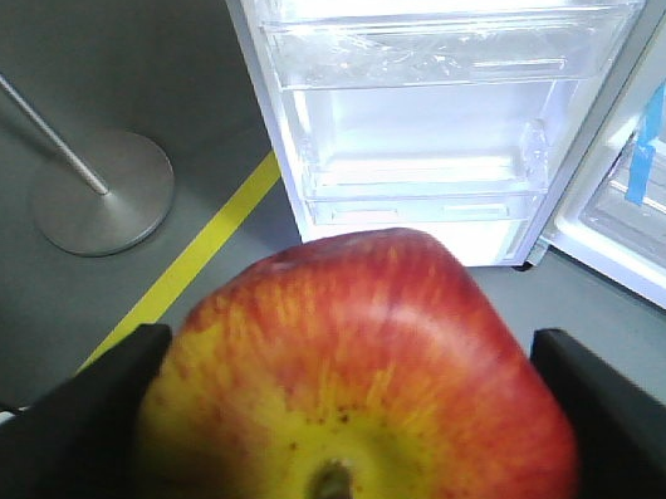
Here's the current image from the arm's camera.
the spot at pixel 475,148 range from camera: 74.4 cm
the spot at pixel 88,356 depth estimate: 117.7 cm
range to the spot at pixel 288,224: 123.9 cm
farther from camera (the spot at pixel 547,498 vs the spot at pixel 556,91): the spot at pixel 556,91
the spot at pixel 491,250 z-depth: 103.3 cm
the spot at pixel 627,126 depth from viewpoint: 82.5 cm
